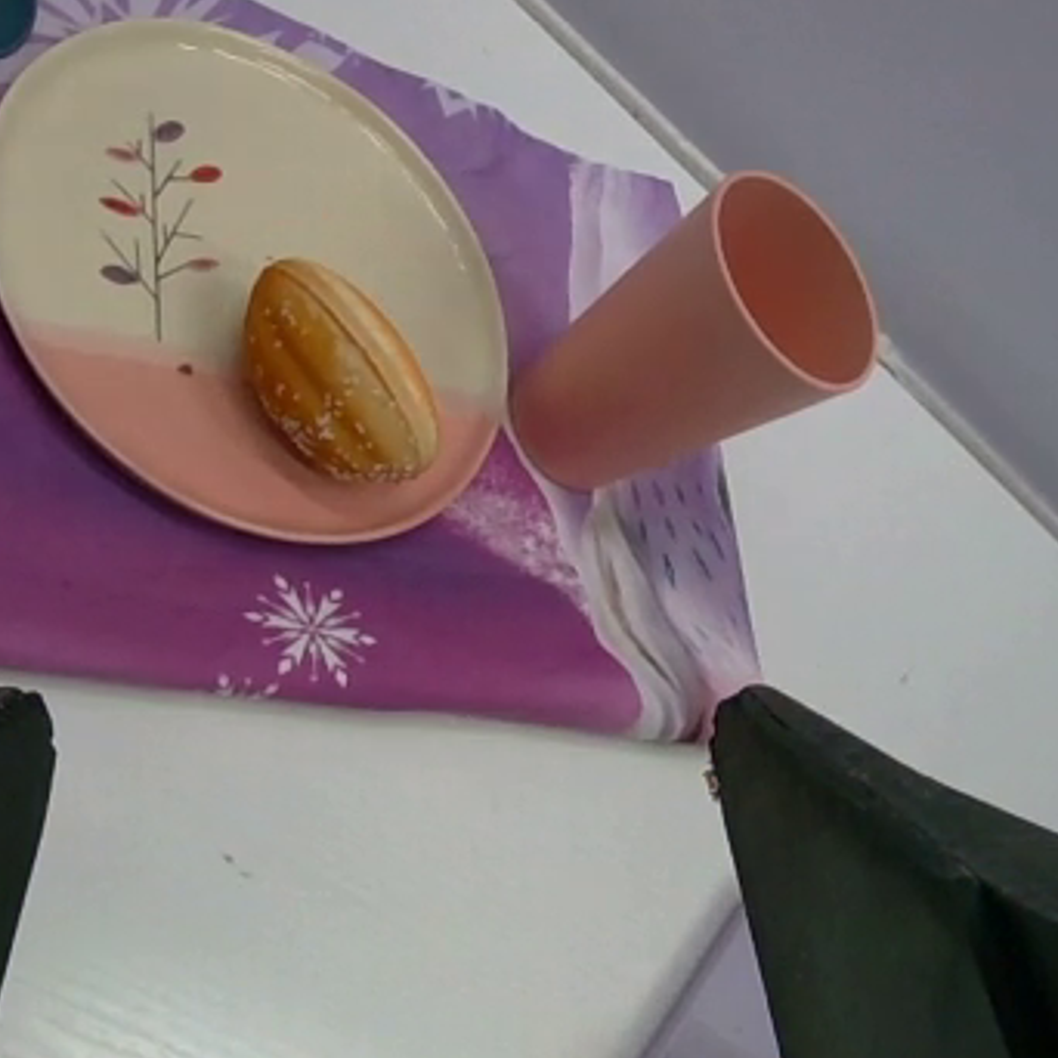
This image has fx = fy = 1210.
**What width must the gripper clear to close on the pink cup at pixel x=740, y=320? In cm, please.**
7.2 cm

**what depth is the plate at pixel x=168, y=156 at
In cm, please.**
42.9 cm

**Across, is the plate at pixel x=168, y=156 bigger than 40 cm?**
no

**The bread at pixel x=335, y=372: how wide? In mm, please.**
51 mm

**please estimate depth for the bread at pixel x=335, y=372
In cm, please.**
38.6 cm

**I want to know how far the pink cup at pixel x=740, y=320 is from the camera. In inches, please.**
15.6 in

